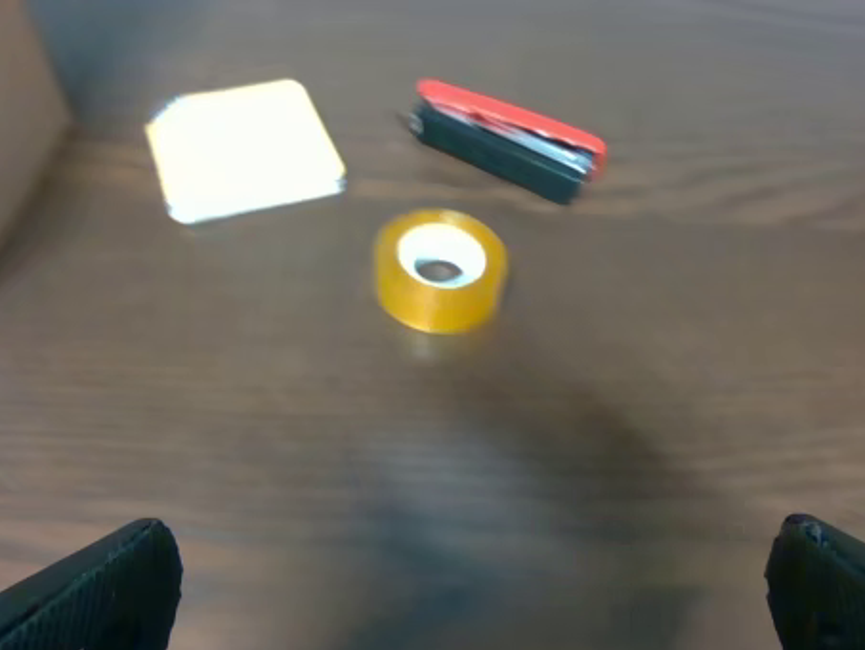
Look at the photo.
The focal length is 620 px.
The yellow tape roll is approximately 5 cm in width.
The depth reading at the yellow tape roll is 27 cm.
